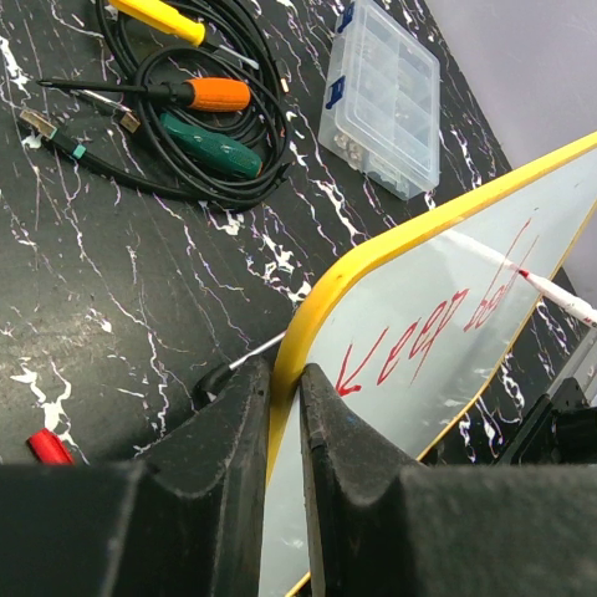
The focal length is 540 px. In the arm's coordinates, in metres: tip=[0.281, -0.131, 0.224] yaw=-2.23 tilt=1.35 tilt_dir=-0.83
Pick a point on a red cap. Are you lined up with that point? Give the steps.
Red cap: pixel (42, 438)
Spot straight below the gripper: (282, 367)
Gap right in the picture ≈ -0.012 m
Gap up in the picture ≈ 0.006 m (measured parallel to the ground, though from here the point appears below the landing spot)
Picture right, in the arm's axes = (cos(yaw), sin(yaw)) = (cos(-2.23), sin(-2.23)) = (-0.612, -0.790)
Picture up, in the arm's axes = (-sin(yaw), cos(yaw)) = (0.790, -0.612)
Move = gap right × picture right + gap up × picture up = -0.012 × (-0.612, -0.790) + 0.006 × (0.790, -0.612) = (0.012, 0.006) m
Target = tip + move = (0.281, -0.131) + (0.012, 0.006) = (0.293, -0.125) m
Length of the move = √(0.012² + 0.006²) = 0.013 m
Lined up (within 0.02 m)? 0.013 < 0.02, so yes
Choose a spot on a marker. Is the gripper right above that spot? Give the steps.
Marker: pixel (577, 307)
Spot straight below the gripper: (282, 367)
Gap right in the picture ≈ 0.208 m
Gap up in the picture ≈ 0.075 m
Picture right, in the arm's axes = (cos(yaw), sin(yaw)) = (cos(-2.23), sin(-2.23)) = (-0.612, -0.790)
Picture up, in the arm's axes = (-sin(yaw), cos(yaw)) = (0.790, -0.612)
Move = gap right × picture right + gap up × picture up = 0.208 × (-0.612, -0.790) + 0.075 × (0.790, -0.612) = (-0.068, -0.210) m
Target = tip + move = (0.281, -0.131) + (-0.068, -0.210) = (0.213, -0.341) m
Length of the move = √((-0.068)² + (-0.210)²) = 0.221 m
Lined up (within 0.02 m)? 0.221 ≥ 0.02, so no
